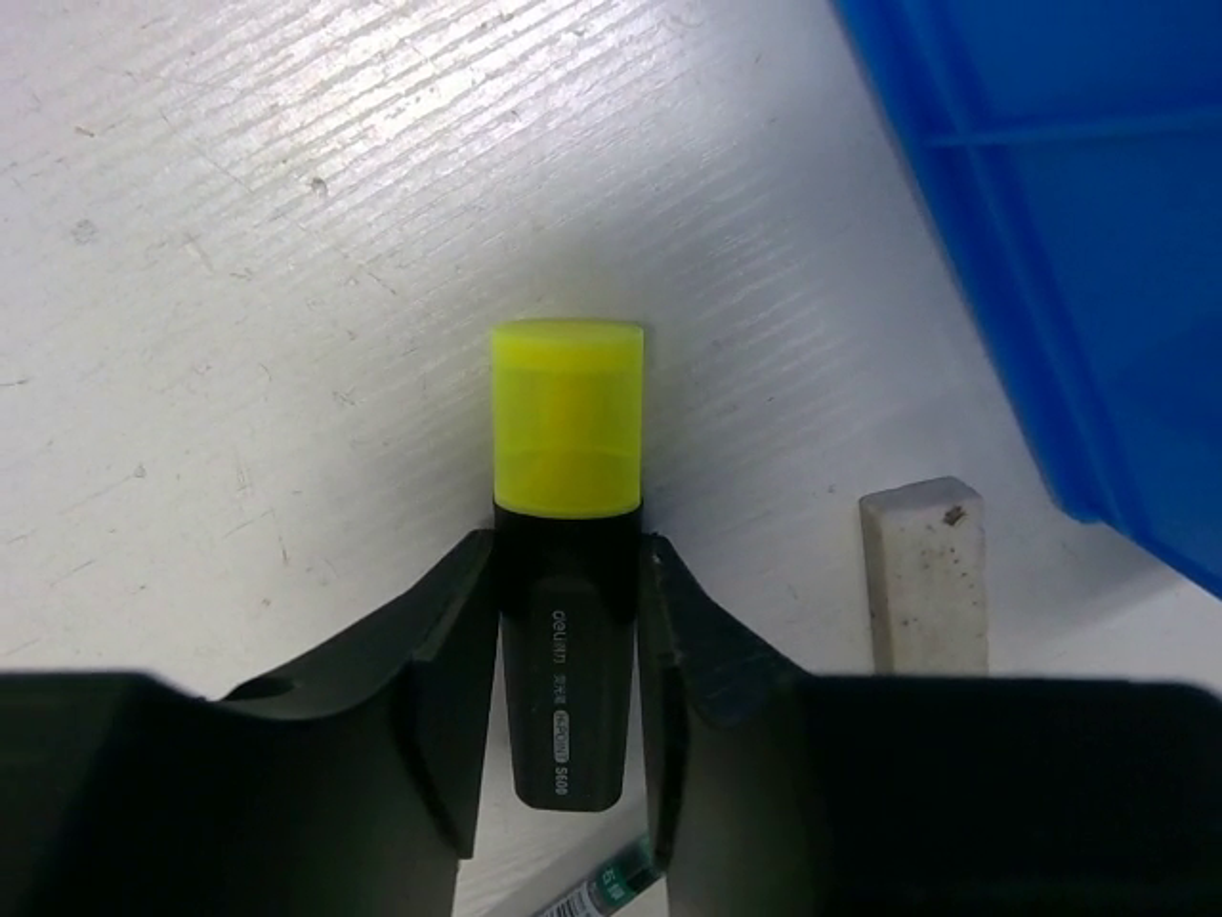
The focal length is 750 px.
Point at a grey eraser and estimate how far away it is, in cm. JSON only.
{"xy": [927, 574], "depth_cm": 14.6}
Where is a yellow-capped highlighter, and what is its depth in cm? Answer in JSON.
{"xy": [564, 415], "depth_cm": 12.4}
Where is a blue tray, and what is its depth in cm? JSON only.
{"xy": [1070, 287], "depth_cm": 11.1}
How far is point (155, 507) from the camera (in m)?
0.143
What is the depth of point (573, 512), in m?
0.130
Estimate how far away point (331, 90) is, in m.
0.120
